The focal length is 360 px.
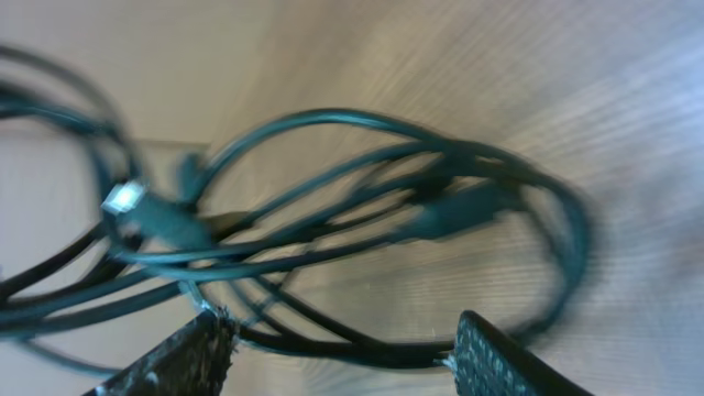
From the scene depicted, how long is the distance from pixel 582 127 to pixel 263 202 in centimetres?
54.5

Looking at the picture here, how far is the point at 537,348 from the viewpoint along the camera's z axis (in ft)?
0.772

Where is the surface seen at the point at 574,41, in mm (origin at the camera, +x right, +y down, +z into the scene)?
(135, -93, 212)

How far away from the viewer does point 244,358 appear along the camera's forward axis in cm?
78.0

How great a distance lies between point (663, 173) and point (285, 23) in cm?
53.6

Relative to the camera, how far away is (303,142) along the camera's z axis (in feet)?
1.706

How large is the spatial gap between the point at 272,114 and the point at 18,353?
742mm

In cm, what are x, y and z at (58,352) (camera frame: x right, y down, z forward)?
(-63.7, 34.3, 77.7)

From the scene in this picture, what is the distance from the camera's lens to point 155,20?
0.566 metres

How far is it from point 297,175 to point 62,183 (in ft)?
2.195

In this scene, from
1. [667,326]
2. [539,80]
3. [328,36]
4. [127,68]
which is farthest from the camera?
[127,68]

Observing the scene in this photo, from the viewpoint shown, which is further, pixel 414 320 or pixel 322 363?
pixel 322 363

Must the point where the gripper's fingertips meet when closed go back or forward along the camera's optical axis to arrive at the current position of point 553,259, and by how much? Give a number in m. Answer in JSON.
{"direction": "forward", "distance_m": 0.130}

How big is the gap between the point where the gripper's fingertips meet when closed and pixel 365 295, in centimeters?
31.2

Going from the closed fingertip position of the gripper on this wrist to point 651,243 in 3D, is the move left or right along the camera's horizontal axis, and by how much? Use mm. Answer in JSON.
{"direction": "right", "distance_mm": 157}

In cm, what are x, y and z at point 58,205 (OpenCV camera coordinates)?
(-67.4, 2.1, 82.1)

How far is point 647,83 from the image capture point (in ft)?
0.604

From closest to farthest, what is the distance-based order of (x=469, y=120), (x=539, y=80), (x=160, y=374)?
(x=160, y=374) → (x=539, y=80) → (x=469, y=120)

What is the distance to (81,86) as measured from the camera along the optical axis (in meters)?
0.686

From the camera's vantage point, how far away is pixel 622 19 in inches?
7.58

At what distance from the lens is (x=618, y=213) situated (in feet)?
0.643

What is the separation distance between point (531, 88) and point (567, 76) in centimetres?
2.2

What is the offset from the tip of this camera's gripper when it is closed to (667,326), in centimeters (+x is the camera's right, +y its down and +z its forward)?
(16.1, 3.1, 8.5)

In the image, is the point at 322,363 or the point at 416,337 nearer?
the point at 416,337

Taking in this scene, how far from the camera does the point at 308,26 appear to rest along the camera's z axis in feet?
1.631

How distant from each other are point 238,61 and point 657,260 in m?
0.700

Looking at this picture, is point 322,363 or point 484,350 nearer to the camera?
point 484,350
